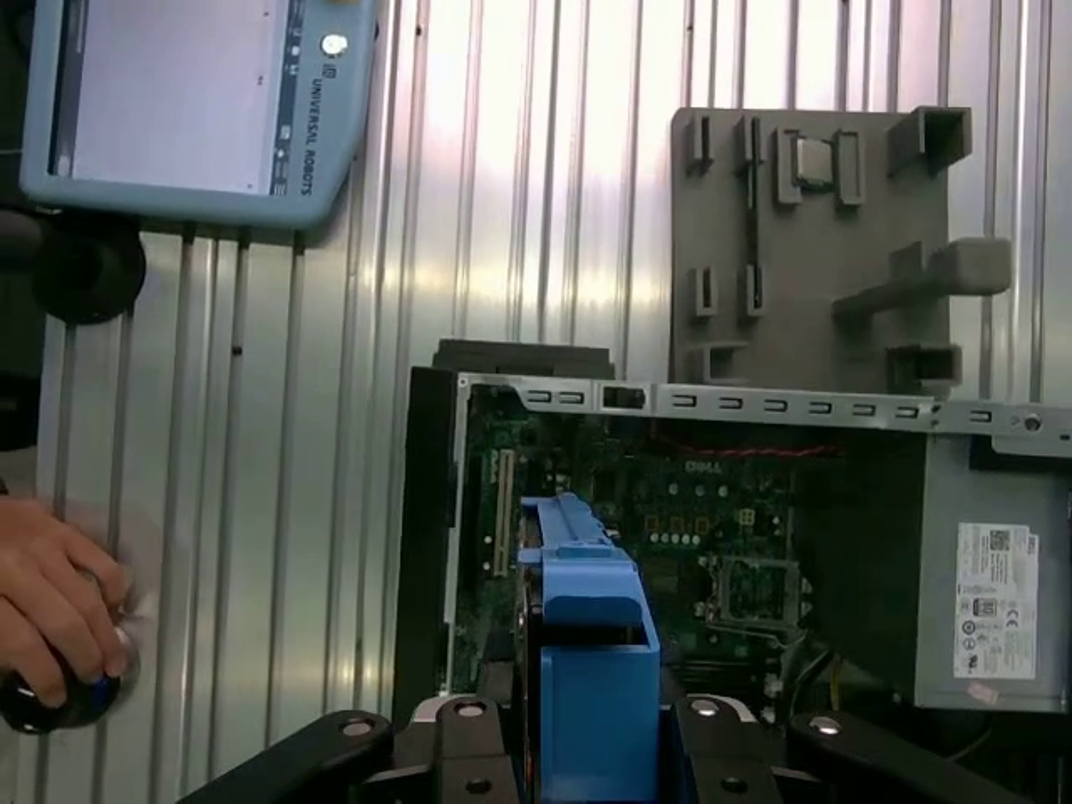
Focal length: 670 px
the white sticker at (990, 588) physical width (centimetres) = 4.2
camera-to-white sticker at (990, 588) distance (centimetres) = 33.3
the white sticker at (990, 588) end-to-end length (centimetres) = 7.8
measured depth of the pendant at (183, 99) (centimetres) = 45.4
estimated 3D distance, the white sticker at (990, 588) to the pendant at (183, 99) (centimetres) = 57.6
